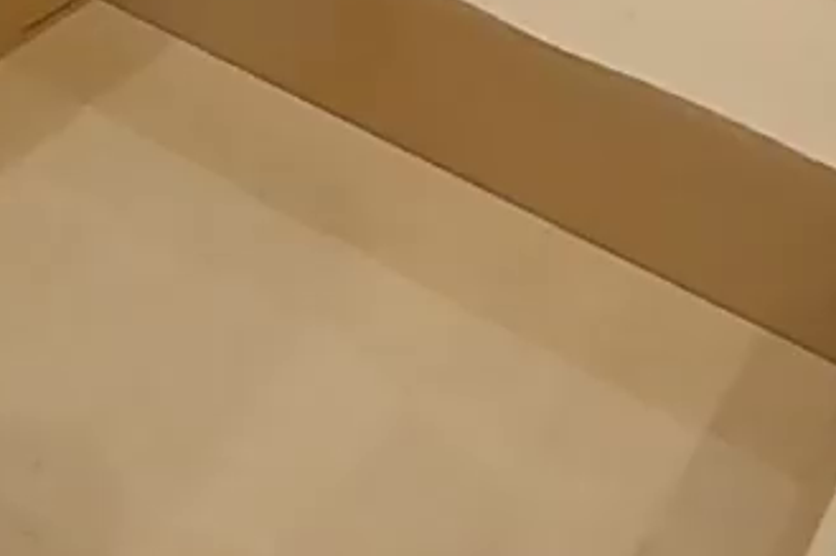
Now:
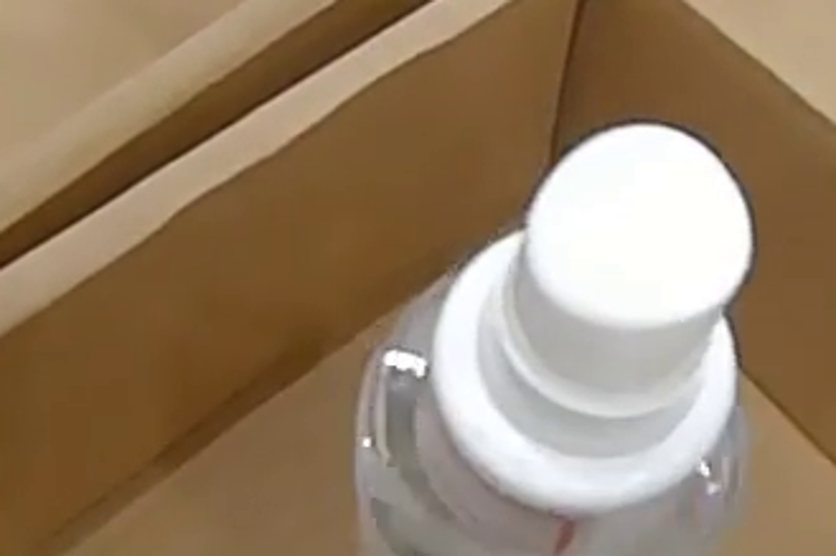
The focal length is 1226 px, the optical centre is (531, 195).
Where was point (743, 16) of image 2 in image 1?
out of view
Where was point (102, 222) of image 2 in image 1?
out of view
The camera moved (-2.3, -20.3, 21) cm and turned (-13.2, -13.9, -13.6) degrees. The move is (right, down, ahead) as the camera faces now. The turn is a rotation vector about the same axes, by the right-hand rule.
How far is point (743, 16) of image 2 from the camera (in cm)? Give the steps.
Match in image 1: out of view, so can't triangulate
Estimated depth ≈ 18.9 cm
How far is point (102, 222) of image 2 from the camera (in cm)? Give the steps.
Match in image 1: out of view, so can't triangulate
Estimated depth ≈ 16.5 cm
